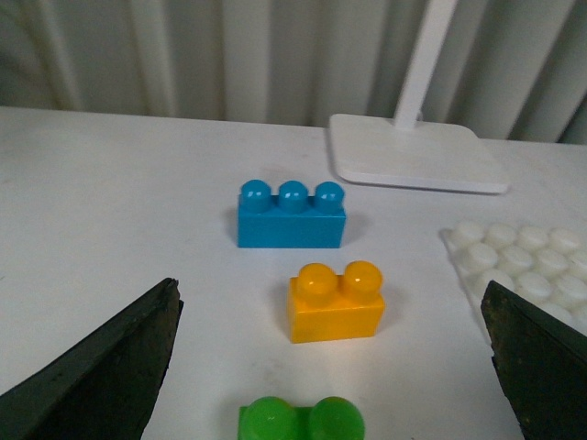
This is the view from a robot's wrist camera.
Tip to tip, the blue three-stud brick measures about 0.094 meters.
Of the two, the yellow block and the blue three-stud brick, the one nearest the camera is the yellow block.
